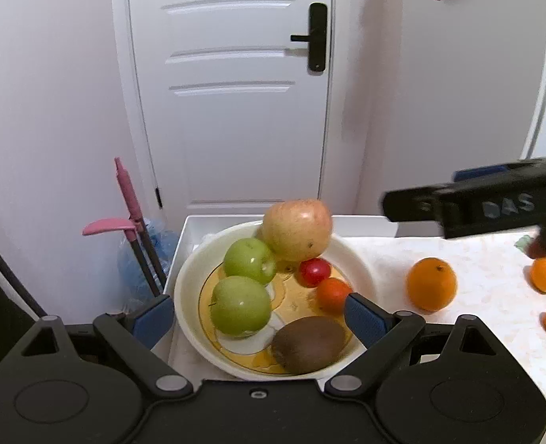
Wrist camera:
Give the range difference of the spot at (293, 194) relative to the spot at (64, 188). Answer in a sentence.
The extra depth of the spot at (293, 194) over the spot at (64, 188) is 69.5 centimeters.
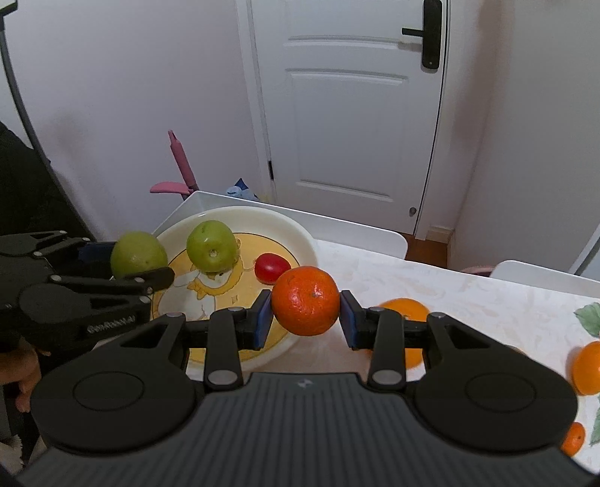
Give the range difference of the spot at (219, 178) relative to the spot at (369, 34). Answer in a sentence.
The extra depth of the spot at (219, 178) over the spot at (369, 34) is 32.1 centimeters.
